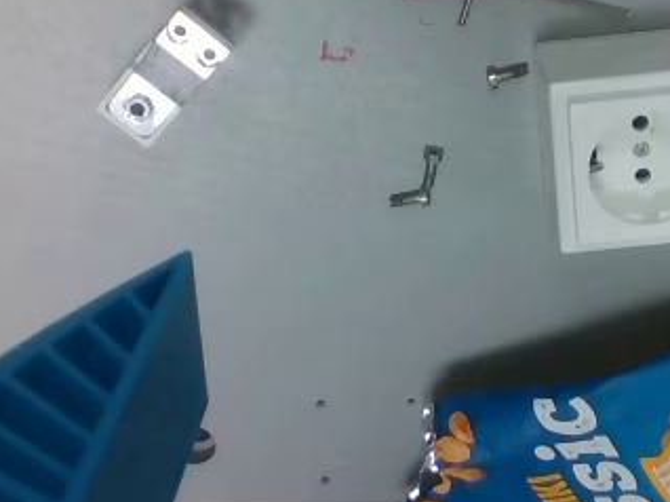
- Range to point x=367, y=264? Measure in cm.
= 49.1
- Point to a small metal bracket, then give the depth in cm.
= x=169, y=70, 44.7 centimeters
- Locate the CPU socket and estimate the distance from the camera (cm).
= no CPU socket in view
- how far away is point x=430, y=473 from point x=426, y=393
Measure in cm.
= 3.8
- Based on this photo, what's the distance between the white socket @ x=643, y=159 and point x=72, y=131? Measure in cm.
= 20.5
